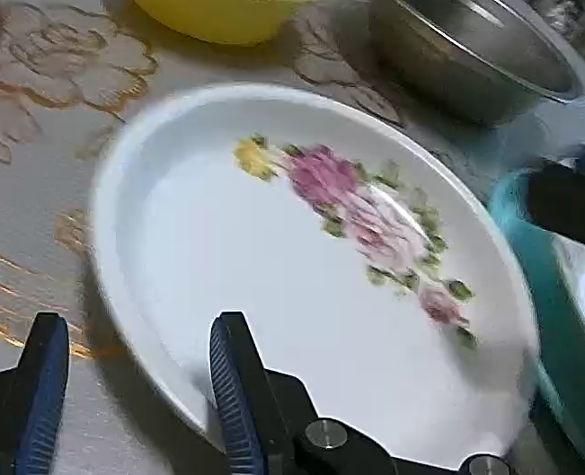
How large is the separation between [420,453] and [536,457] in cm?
7.1

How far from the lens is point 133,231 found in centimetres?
15.1

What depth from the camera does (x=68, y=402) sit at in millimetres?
130

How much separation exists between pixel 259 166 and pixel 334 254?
42mm

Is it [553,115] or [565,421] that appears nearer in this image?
[565,421]

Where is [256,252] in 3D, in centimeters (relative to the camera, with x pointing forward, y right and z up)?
(17.7, -1.1, -0.5)

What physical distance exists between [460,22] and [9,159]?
32.6cm

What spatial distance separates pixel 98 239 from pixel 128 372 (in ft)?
0.13

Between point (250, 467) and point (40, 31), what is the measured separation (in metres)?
0.22

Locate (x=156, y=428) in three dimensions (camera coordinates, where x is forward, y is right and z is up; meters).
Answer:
(0.136, -0.033, -0.051)

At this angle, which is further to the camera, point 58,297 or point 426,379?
point 426,379

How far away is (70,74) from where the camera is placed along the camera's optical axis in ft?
0.70

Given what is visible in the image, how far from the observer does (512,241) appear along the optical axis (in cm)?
22.3

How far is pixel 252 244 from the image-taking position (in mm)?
178

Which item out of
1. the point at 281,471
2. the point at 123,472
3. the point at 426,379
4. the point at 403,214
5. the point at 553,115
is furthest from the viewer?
the point at 553,115

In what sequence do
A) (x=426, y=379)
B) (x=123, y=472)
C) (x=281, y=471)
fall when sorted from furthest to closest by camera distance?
(x=426, y=379) > (x=123, y=472) > (x=281, y=471)

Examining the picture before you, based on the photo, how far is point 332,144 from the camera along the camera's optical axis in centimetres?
21.8

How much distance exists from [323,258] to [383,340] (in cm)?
3.5

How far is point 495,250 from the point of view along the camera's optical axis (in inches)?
7.87

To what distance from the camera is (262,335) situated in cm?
15.9

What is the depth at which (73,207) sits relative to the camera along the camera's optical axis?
0.17 metres

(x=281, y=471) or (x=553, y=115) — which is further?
(x=553, y=115)

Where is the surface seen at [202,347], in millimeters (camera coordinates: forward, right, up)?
(145, -23, -29)
